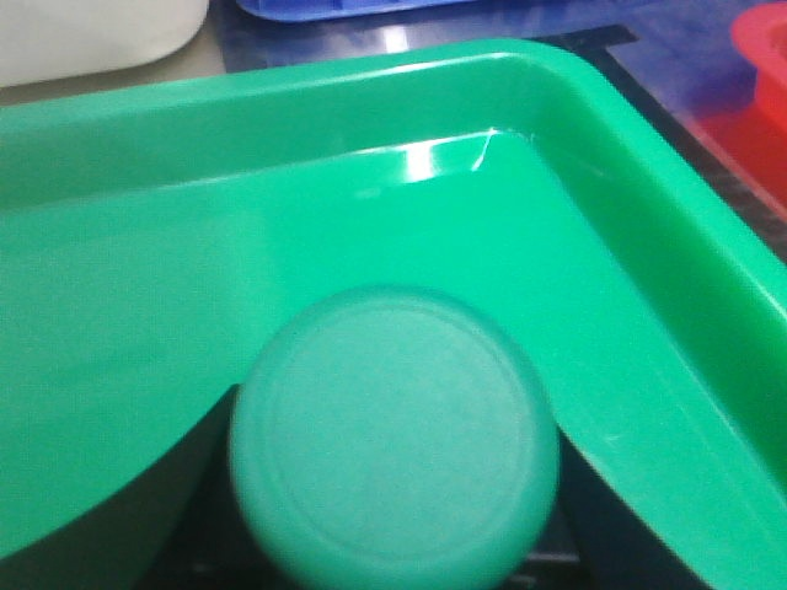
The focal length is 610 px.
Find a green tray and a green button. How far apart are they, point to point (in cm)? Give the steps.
Green tray: at (178, 215), depth ≈ 21.5 cm
Green button: at (395, 451), depth ≈ 6.7 cm
Offset across the image ≈ 8.2 cm
Depth offset = 21.5 - 6.7 = 14.8 cm
Straight-line distance = √(offset across the image² + depth offset²) = √(8.2² + 14.8²) = 16.9 cm
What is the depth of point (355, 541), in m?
0.063
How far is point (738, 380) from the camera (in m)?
0.168
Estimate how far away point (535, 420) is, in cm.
7.0
